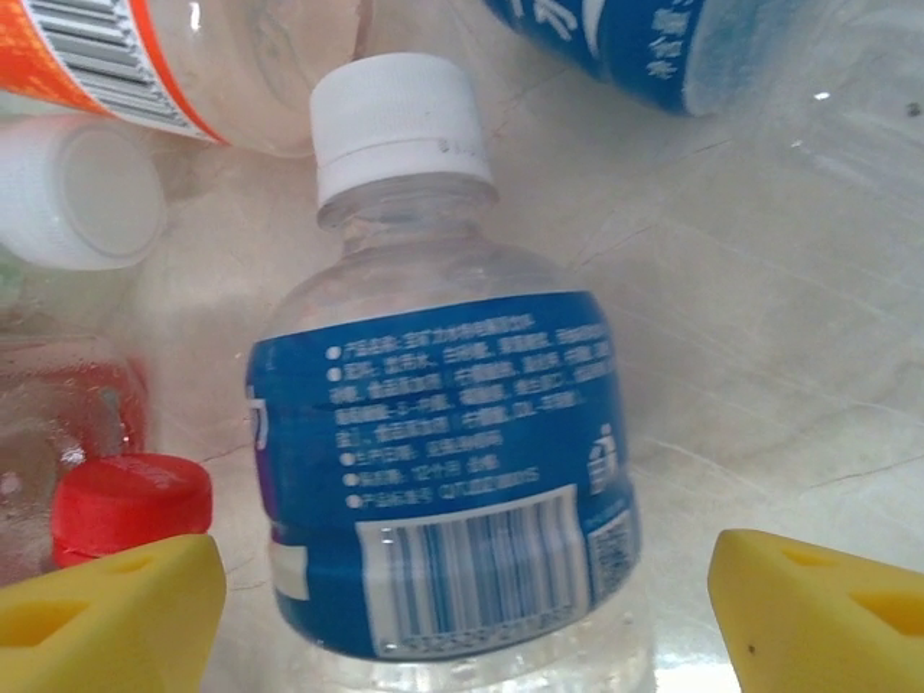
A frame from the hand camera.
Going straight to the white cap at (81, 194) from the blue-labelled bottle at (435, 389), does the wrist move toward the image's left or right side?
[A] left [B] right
A
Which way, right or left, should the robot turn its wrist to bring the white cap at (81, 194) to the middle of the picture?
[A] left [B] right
A
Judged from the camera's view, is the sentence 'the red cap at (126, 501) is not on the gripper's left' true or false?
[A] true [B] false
B
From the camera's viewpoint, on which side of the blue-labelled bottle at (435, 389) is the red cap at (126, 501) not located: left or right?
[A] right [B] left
A
